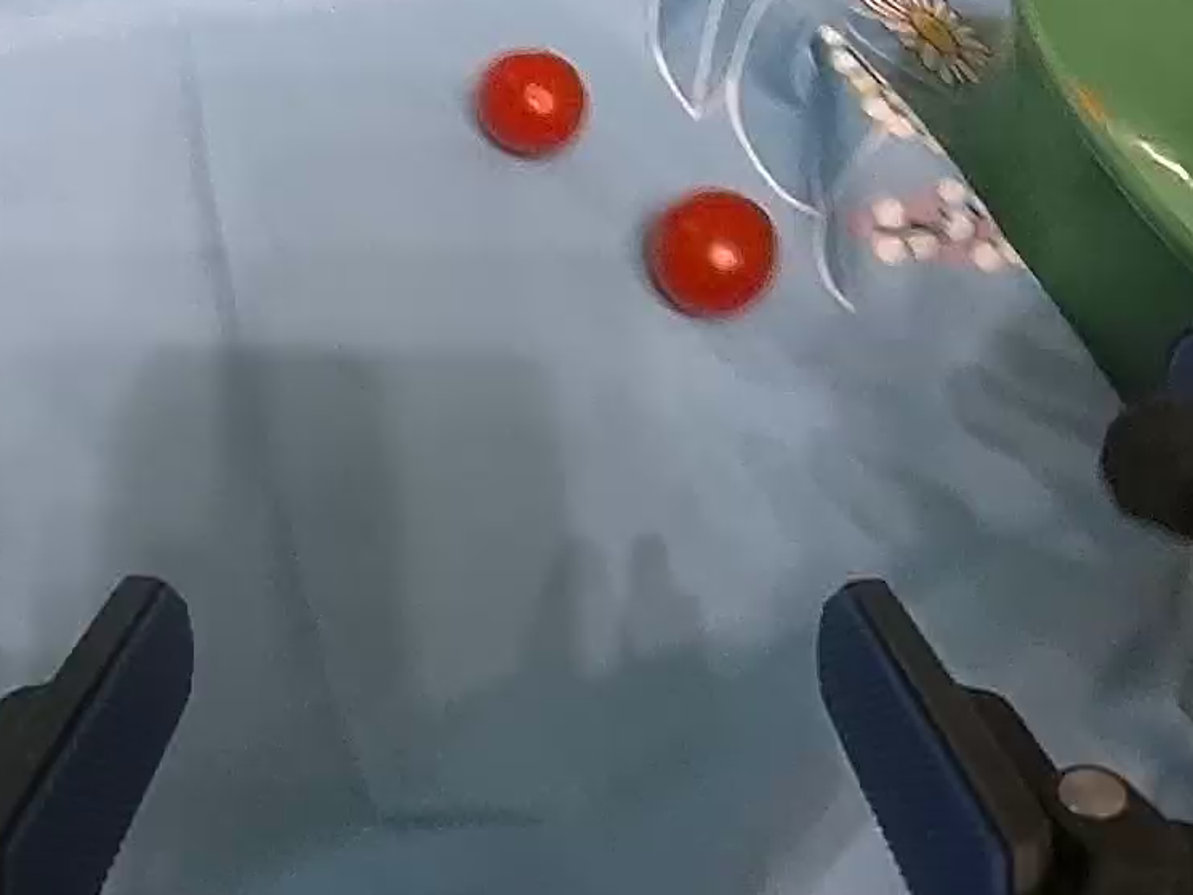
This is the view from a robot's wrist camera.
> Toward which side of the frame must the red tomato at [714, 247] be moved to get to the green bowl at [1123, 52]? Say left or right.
Right
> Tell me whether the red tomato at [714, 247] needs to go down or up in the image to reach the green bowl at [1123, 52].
Up
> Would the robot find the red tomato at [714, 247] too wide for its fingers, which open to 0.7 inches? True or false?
True
